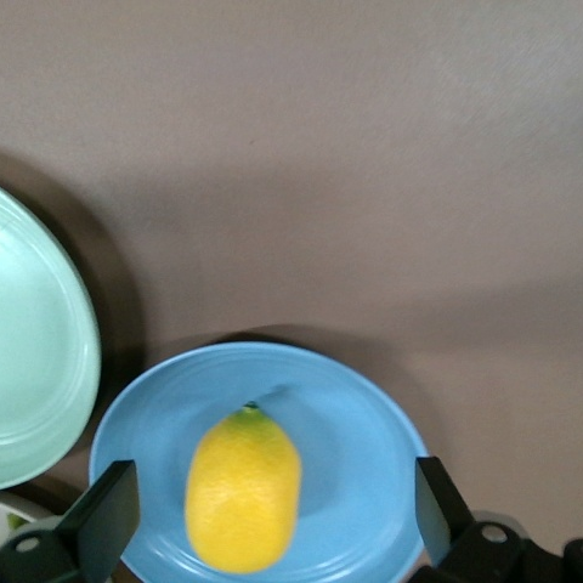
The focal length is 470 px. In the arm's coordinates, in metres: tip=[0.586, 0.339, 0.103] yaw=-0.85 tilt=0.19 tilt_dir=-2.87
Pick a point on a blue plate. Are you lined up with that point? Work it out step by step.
Blue plate: at (358, 443)
Where the gripper would land: (301, 355)
Gap right in the image ≈ 0.032 m
Gap up in the image ≈ -0.059 m
Image right, in the arm's axes = (cos(yaw), sin(yaw)) = (cos(-0.85), sin(-0.85)) = (0.660, -0.751)
Image up, in the arm's axes = (-sin(yaw), cos(yaw)) = (0.751, 0.660)
Move = gap right × image right + gap up × image up = 0.032 × (0.660, -0.751) + (-0.059) × (0.751, 0.660) = (-0.023, -0.063) m
Goal = tip + move = (0.586, 0.339) + (-0.023, -0.063) = (0.563, 0.276) m
Length of the move = √((-0.023)² + (-0.063)²) = 0.067 m
Lined up (within 0.02 m)? 0.067 ≥ 0.02, so no
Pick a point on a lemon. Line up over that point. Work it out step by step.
Lemon: at (242, 492)
Where the gripper would land: (301, 355)
Gap right in the image ≈ -0.026 m
Gap up in the image ≈ -0.053 m
Image right, in the arm's axes = (cos(yaw), sin(yaw)) = (cos(-0.85), sin(-0.85)) = (0.660, -0.751)
Image up, in the arm's axes = (-sin(yaw), cos(yaw)) = (0.751, 0.660)
Move = gap right × image right + gap up × image up = -0.026 × (0.660, -0.751) + (-0.053) × (0.751, 0.660) = (-0.057, -0.015) m
Goal = tip + move = (0.586, 0.339) + (-0.057, -0.015) = (0.529, 0.324) m
Length of the move = √((-0.057)² + (-0.015)²) = 0.059 m
Lined up before moving (within 0.02 m)? 0.059 ≥ 0.02, so no
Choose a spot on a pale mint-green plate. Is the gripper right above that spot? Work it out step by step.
Pale mint-green plate: at (7, 330)
Where the gripper would land: (301, 355)
Gap right in the image ≈ -0.170 m
Gap up in the image ≈ 0.010 m
Image right, in the arm's axes = (cos(yaw), sin(yaw)) = (cos(-0.85), sin(-0.85)) = (0.660, -0.751)
Image up, in the arm's axes = (-sin(yaw), cos(yaw)) = (0.751, 0.660)
Move = gap right × image right + gap up × image up = -0.170 × (0.660, -0.751) + 0.010 × (0.751, 0.660) = (-0.105, 0.134) m
Goal = tip + move = (0.586, 0.339) + (-0.105, 0.134) = (0.481, 0.473) m
Length of the move = √((-0.105)² + 0.134²) = 0.170 m
Lined up (within 0.02 m)? 0.170 ≥ 0.02, so no
